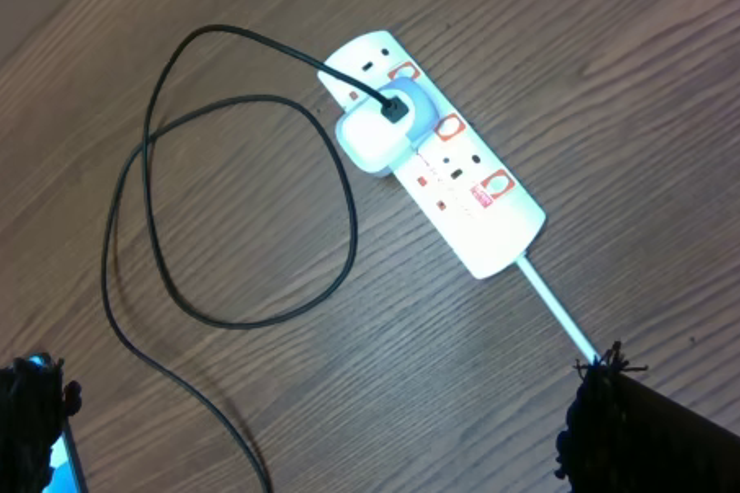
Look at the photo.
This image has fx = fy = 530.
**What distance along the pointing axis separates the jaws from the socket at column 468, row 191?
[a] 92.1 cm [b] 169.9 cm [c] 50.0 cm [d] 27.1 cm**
[d]

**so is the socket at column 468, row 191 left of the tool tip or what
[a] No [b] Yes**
[a]

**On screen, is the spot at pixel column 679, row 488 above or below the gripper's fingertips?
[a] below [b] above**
[a]

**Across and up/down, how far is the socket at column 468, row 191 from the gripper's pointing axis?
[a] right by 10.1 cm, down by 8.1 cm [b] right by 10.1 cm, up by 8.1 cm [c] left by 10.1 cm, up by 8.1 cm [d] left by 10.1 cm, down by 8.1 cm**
[a]

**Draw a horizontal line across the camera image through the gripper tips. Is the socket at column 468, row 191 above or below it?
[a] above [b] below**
[a]

